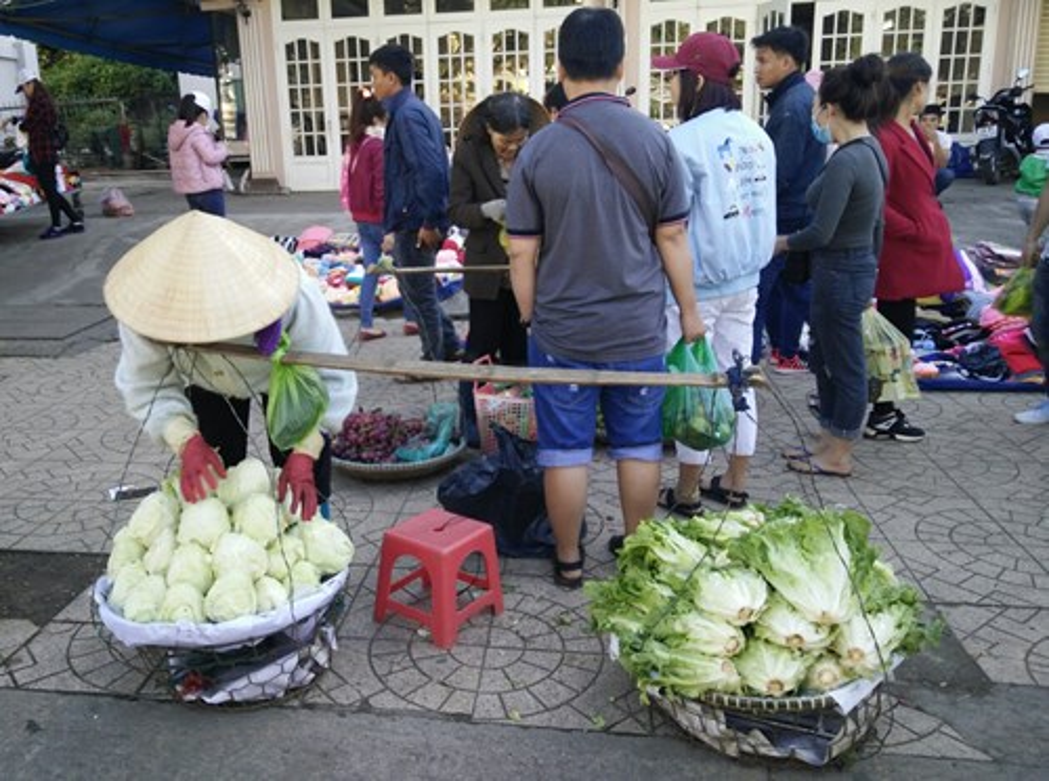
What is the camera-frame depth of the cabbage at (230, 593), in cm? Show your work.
Edges: (203, 598), (257, 598)
Actual span across the view ≈ 15.4 cm
Span in pixels = 257 - 203 = 54 px
Focal length ≈ 930 px
Depth = focal length · actual span / span in pixels = 930 · 15.4 / 54 = 265.2 cm
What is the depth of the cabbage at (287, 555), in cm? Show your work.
Edges: (284, 535), (284, 579)
Actual span across the view ≈ 13.5 cm
Span in pixels = 579 - 535 = 44 px
Depth = focal length · actual span / span in pixels = 930 · 13.5 / 44 = 285.3 cm
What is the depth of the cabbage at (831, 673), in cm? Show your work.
Edges: (806, 678), (851, 678)
Actual span across the view ≈ 12.4 cm
Span in pixels = 851 - 806 = 45 px
Depth = focal length · actual span / span in pixels = 930 · 12.4 / 45 = 256.3 cm
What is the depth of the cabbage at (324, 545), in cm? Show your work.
Edges: (314, 517), (338, 572)
Actual span across the view ≈ 19.1 cm
Span in pixels = √((338 - 314)² + (572 - 517)²) = 60 px
Depth = focal length · actual span / span in pixels = 930 · 19.1 / 60 = 296.1 cm
